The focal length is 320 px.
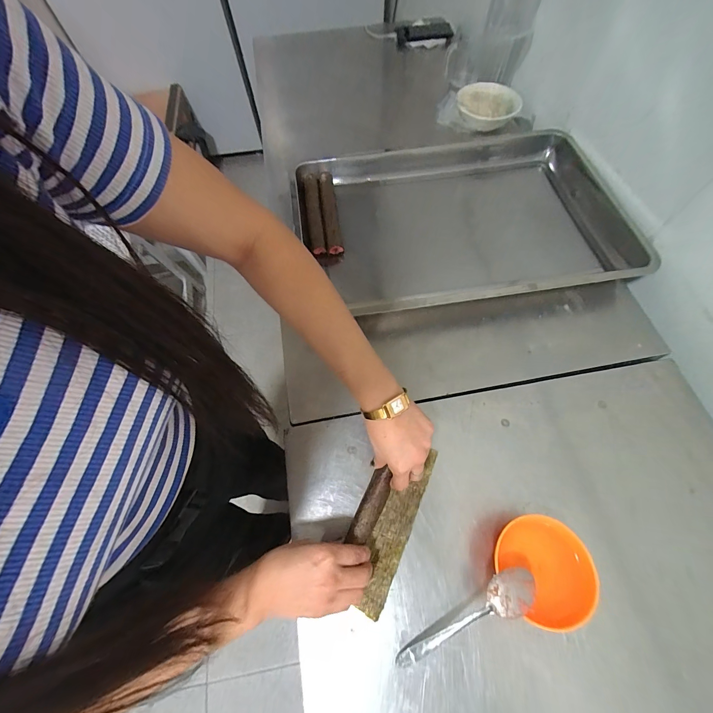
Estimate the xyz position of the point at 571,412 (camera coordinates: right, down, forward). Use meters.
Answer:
(0.309, 0.080, 0.457)

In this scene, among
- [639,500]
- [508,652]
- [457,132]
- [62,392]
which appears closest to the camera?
[62,392]

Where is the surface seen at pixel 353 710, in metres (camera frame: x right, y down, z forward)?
(-0.003, 0.372, 0.334)

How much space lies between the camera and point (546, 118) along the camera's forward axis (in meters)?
0.860

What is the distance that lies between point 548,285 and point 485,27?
1.751 feet

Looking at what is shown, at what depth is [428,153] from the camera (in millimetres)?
663

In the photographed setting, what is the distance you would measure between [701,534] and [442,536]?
307 millimetres

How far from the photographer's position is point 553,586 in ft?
1.139

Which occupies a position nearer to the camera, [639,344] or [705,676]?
[705,676]

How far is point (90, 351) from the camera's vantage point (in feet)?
0.496

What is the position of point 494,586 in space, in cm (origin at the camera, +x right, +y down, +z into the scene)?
(14.7, 24.6, 33.9)

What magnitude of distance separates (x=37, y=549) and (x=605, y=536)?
1.750ft

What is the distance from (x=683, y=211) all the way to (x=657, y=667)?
0.598 meters

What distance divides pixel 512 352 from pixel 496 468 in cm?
18.4

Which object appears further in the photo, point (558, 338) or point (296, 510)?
point (558, 338)

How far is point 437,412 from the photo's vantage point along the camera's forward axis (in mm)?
459

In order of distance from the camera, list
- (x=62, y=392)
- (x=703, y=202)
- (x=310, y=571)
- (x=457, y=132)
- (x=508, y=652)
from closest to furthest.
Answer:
(x=62, y=392)
(x=310, y=571)
(x=508, y=652)
(x=703, y=202)
(x=457, y=132)

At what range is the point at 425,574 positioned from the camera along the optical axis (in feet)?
1.255

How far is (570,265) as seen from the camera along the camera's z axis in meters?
0.570

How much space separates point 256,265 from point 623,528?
1.727 feet

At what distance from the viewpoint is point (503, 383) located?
1.576 ft

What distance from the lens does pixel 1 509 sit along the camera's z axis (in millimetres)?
128

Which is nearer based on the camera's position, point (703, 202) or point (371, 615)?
point (371, 615)
